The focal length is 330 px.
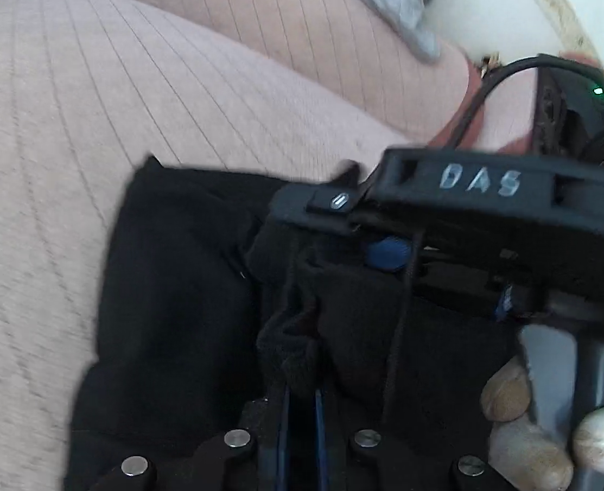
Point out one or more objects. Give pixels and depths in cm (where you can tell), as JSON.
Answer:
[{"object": "quilted beige bed", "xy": [8, 148]}, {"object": "black pants", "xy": [176, 311], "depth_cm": 13.5}]

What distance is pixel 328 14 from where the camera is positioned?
16.66 inches

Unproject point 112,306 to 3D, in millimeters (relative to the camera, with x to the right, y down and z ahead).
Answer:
(-84, 25, 128)

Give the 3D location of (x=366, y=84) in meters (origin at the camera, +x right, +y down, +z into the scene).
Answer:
(0.104, -0.270, 0.504)

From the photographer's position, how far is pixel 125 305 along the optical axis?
5.07 inches

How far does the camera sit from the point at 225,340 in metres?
0.139

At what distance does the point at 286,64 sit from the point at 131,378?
49.9 cm

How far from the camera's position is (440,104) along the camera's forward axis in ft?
1.733

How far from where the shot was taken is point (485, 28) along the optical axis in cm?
62.5

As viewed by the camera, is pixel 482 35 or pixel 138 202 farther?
pixel 482 35

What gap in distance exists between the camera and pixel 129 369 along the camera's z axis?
0.112m

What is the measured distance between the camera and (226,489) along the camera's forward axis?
0.184 ft

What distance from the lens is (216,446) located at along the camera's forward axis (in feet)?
0.224

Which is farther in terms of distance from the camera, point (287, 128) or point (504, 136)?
point (504, 136)

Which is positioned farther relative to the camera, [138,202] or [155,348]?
[138,202]

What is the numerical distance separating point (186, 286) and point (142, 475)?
0.095 m

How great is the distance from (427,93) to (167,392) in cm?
58.4

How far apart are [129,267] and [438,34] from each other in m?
0.609
